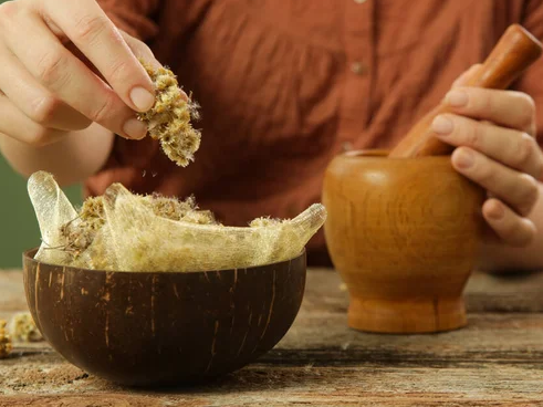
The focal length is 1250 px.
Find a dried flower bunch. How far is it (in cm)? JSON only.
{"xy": [171, 116], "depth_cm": 63.8}
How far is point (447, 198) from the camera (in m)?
0.733
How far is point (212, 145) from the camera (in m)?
1.048
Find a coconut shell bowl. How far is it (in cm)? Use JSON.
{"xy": [163, 319], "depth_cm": 58.2}
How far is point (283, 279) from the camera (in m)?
0.611
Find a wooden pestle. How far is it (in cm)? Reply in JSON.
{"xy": [483, 76], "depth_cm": 78.6}
